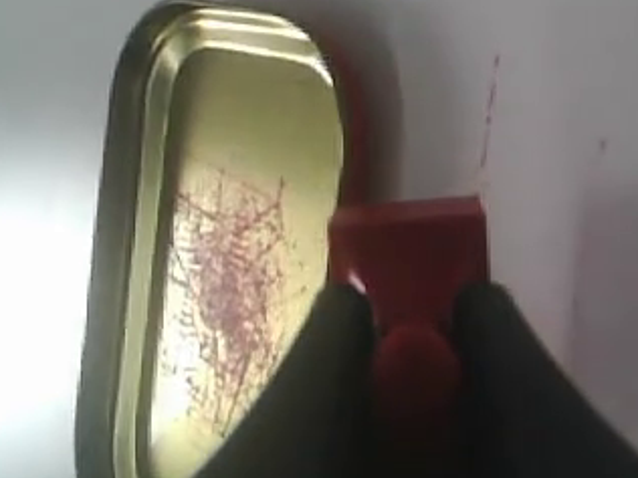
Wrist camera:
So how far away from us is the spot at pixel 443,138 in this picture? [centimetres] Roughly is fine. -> 17
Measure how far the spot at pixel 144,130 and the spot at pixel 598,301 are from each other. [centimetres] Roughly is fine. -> 12
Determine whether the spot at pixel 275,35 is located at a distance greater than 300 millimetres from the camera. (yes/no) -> No
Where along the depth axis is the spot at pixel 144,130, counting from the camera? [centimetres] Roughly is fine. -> 23
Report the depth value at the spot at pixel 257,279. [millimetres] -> 205
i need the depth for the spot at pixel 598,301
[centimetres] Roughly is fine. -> 15
